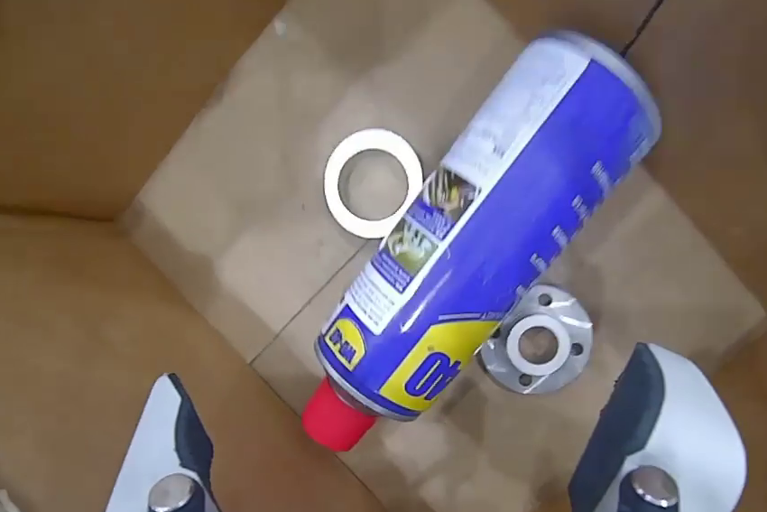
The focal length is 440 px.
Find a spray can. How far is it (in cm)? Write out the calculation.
Position in the image: (485, 239)
Opposite edges: (356, 396), (619, 57)
Size in pixels = √((619 - 356)² + (396 - 57)²) = 429 px
Actual size ≈ 15.4 cm
Distance from the camera = focal length · actual size / size in pixels = 440 · 15.4 / 429 = 15.8 cm
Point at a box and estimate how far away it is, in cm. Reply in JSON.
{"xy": [78, 32], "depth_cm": 15.1}
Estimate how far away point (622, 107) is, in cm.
14.6
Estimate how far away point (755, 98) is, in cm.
12.1
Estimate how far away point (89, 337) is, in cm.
18.3
